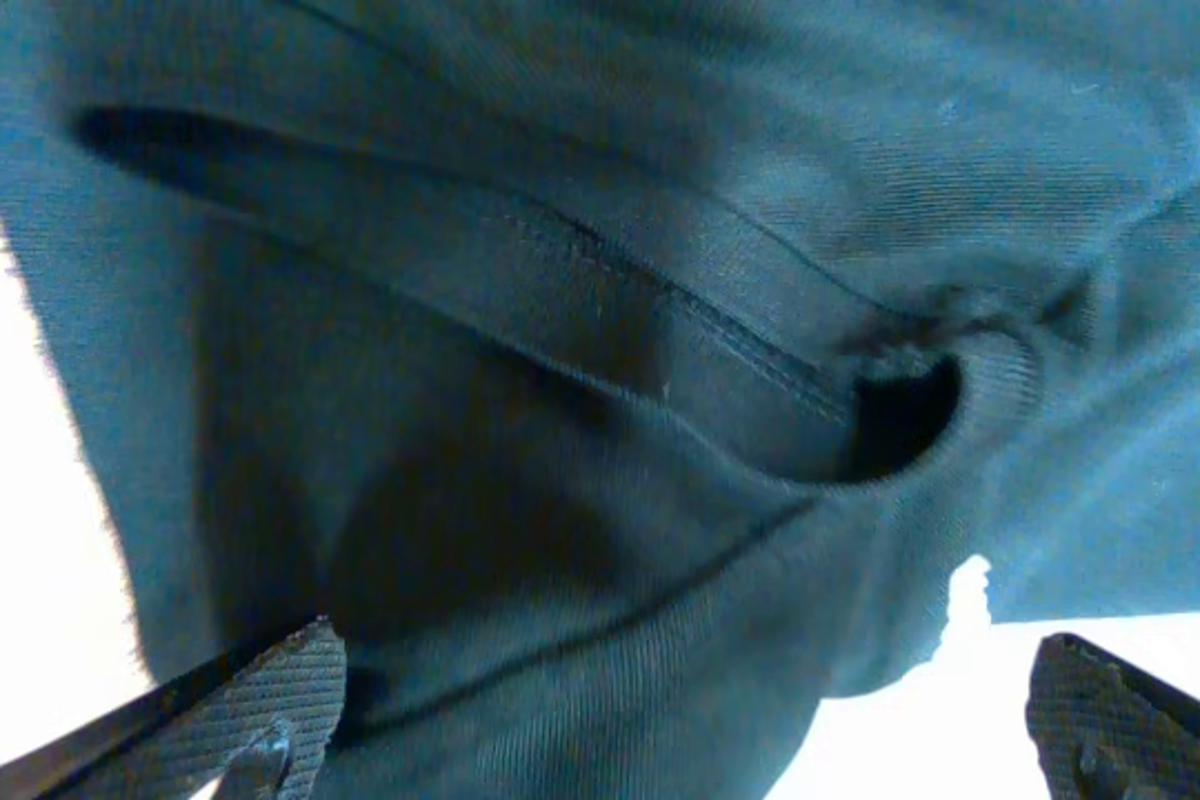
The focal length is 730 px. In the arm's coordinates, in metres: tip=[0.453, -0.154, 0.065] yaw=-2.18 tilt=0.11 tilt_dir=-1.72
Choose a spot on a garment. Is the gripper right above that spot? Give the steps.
Garment: pixel (612, 321)
Where the gripper would land: (657, 444)
Offset right in the image ≈ -0.009 m
Offset up in the image ≈ 0.027 m
Image right, in the arm's axes = (cos(yaw), sin(yaw)) = (cos(-2.18), sin(-2.18)) = (-0.572, -0.820)
Image up, in the arm's axes = (-sin(yaw), cos(yaw)) = (0.820, -0.572)
Move = offset right × image right + offset up × image up = -0.009 × (-0.572, -0.820) + 0.027 × (0.820, -0.572) = (0.027, -0.008) m
New position = tip + move = (0.453, -0.154) + (0.027, -0.008) = (0.480, -0.162) m
Distance to move = √(0.027² + (-0.008)²) = 0.028 m
Lined up (within 0.02 m)? 0.028 ≥ 0.02, so no
